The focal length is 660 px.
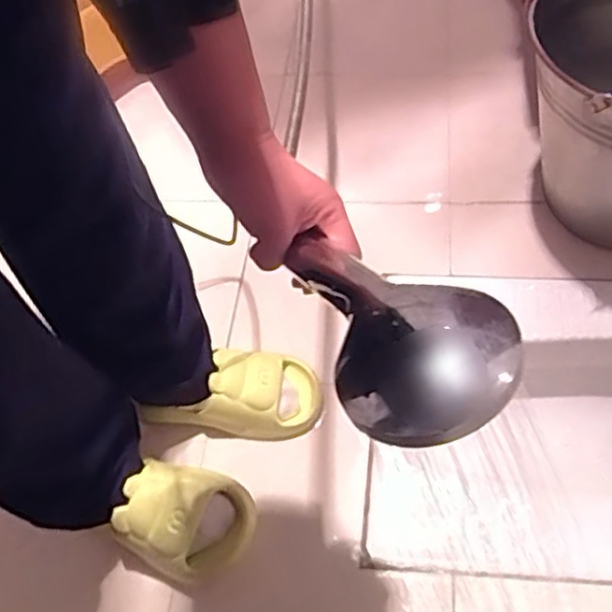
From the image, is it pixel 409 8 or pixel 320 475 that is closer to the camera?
pixel 320 475

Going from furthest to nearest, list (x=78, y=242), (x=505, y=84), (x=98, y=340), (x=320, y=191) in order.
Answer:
(x=505, y=84)
(x=98, y=340)
(x=78, y=242)
(x=320, y=191)

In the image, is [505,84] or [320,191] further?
[505,84]

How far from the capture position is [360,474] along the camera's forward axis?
80.3cm

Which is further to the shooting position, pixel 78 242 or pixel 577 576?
pixel 577 576

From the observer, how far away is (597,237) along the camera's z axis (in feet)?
3.06

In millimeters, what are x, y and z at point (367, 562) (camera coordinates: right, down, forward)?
(72, 280, 760)

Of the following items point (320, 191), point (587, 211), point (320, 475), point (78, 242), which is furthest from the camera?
point (587, 211)

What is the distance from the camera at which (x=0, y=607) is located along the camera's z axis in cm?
81.4

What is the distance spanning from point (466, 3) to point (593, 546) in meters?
1.07

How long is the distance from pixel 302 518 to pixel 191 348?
0.24m

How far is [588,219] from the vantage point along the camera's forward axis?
0.94 m

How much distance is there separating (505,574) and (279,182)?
55.4 centimetres

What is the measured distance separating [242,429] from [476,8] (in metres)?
0.98

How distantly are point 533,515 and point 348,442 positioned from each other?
230 millimetres

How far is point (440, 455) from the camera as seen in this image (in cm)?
79.3

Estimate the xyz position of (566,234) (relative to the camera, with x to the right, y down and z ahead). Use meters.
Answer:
(0.393, -0.108, 0.947)

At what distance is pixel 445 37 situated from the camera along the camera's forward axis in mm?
1259

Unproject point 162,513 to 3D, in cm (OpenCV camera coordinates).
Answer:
(-14.5, 21.2, 74.0)

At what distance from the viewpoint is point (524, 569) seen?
734 millimetres

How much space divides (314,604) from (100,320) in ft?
1.26

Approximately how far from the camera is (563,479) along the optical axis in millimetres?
774

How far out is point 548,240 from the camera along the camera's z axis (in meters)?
0.95
